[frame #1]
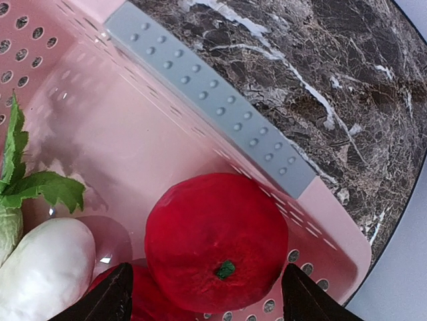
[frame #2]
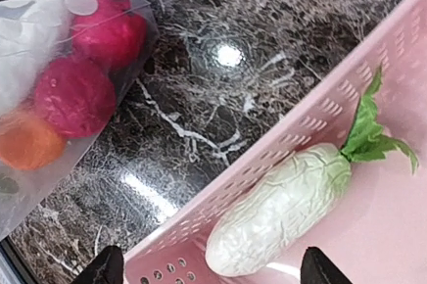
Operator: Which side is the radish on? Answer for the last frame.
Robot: Right.
